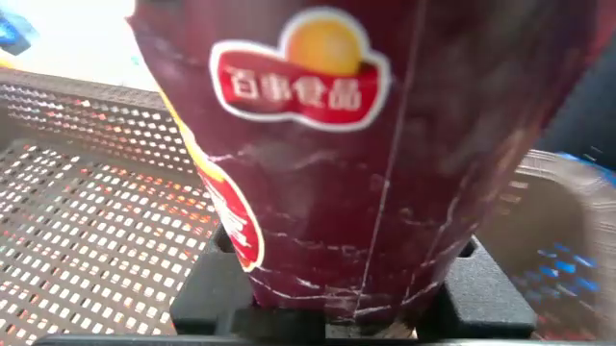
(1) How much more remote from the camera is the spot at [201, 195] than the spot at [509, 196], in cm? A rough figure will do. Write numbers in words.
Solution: Ten centimetres
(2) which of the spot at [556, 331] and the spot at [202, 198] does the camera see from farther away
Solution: The spot at [202, 198]
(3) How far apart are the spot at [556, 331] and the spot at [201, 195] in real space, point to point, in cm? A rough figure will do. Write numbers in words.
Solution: Twenty-five centimetres
